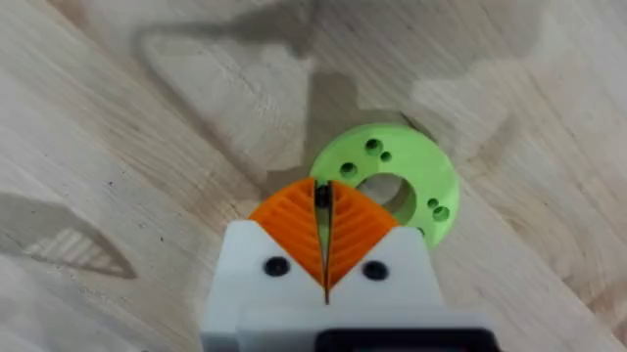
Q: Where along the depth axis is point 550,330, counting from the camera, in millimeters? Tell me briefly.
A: From the viewpoint of this photo, point 550,330 is 264 mm away.
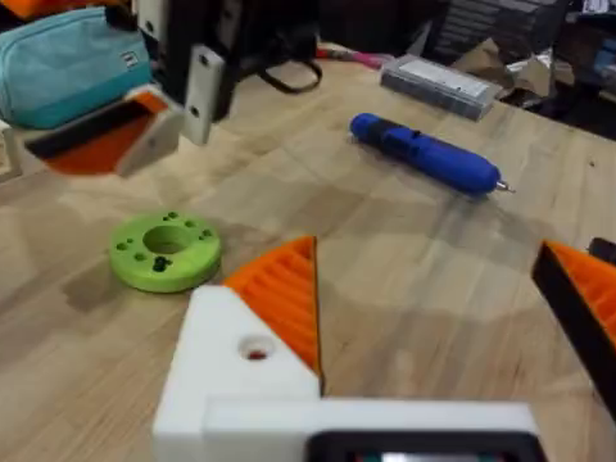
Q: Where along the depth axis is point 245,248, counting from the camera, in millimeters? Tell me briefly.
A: From the viewpoint of this photo, point 245,248 is 429 mm away.
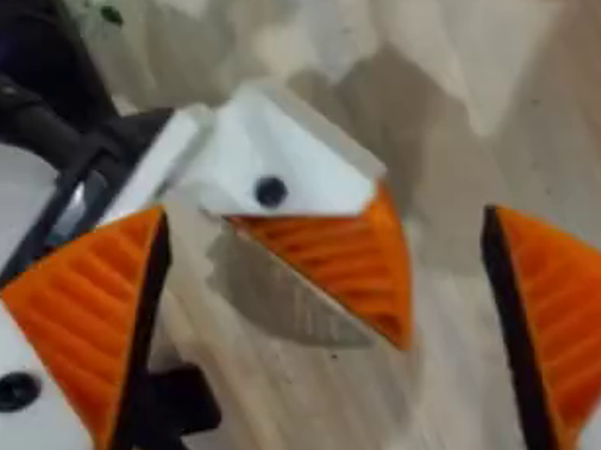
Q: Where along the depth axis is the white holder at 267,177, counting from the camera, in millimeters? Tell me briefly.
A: From the viewpoint of this photo, the white holder at 267,177 is 219 mm away.
